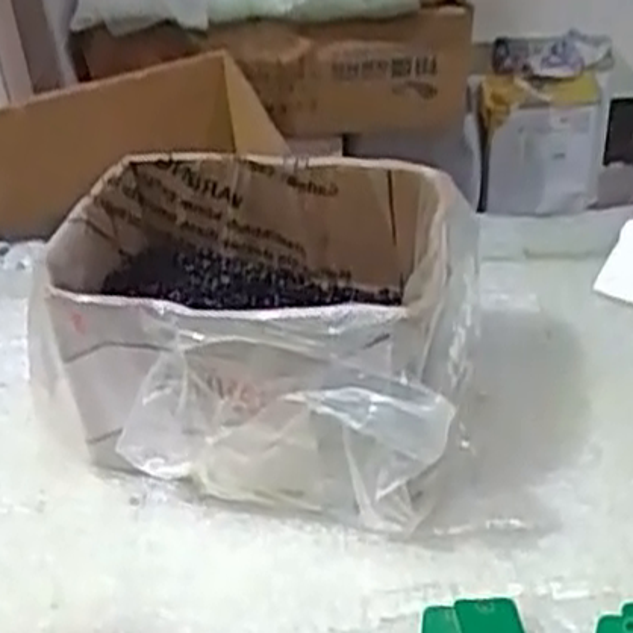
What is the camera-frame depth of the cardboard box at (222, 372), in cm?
38.3
